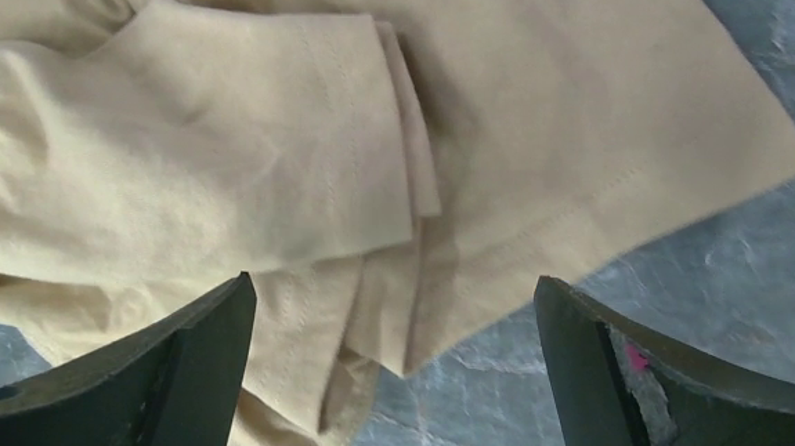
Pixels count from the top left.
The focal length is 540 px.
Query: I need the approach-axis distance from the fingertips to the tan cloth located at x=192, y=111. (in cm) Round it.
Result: Around 6 cm
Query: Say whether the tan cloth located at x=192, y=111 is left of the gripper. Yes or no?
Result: Yes
